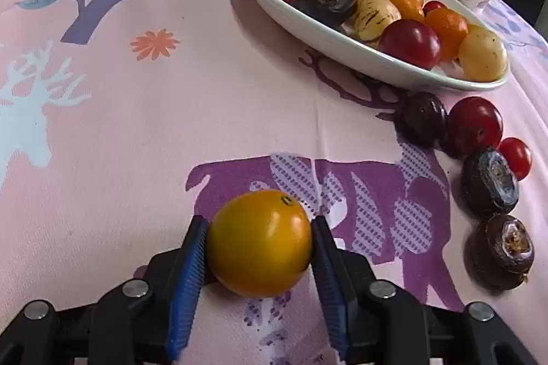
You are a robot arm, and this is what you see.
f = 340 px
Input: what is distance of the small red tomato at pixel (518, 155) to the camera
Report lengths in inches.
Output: The small red tomato at pixel (518, 155) appears at a camera distance of 6.7in.
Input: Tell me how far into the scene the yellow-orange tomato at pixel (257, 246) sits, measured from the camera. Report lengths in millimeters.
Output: The distance from the camera to the yellow-orange tomato at pixel (257, 246) is 99mm.
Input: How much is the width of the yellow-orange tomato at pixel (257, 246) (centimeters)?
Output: To grasp the yellow-orange tomato at pixel (257, 246), the gripper must open about 3.4cm.
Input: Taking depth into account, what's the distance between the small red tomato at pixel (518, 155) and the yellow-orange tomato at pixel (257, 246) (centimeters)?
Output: The vector from the small red tomato at pixel (518, 155) to the yellow-orange tomato at pixel (257, 246) has a length of 18.5cm.
